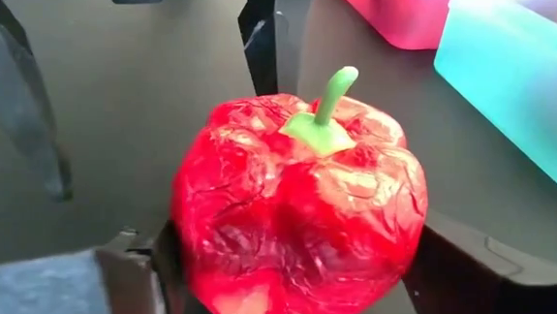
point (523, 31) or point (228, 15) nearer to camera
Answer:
point (523, 31)
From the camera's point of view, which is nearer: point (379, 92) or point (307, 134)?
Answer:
point (307, 134)
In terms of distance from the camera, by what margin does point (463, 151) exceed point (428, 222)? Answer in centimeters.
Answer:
11.9
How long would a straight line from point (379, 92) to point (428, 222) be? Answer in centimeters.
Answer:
17.3
